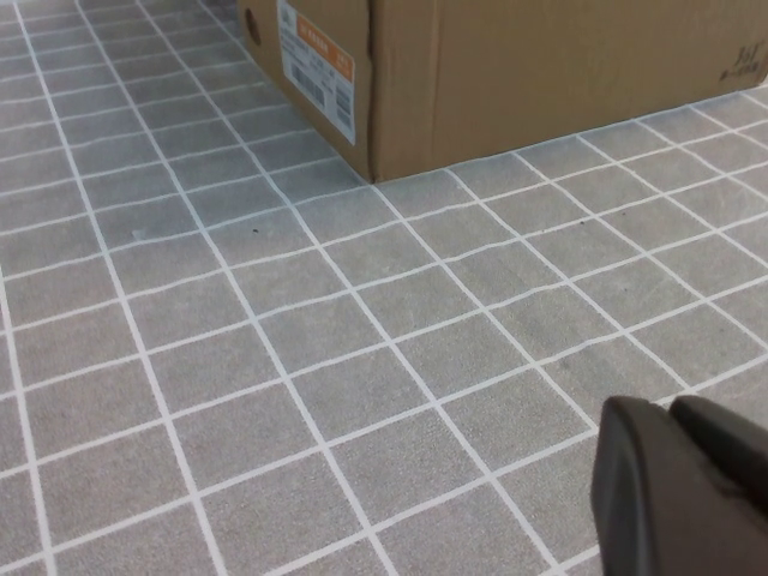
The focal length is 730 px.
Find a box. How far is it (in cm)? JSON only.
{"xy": [414, 87], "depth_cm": 39.2}
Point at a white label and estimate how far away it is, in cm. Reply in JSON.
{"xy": [316, 65], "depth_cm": 43.5}
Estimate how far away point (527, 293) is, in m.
0.347
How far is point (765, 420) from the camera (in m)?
0.287
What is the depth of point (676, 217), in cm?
39.6
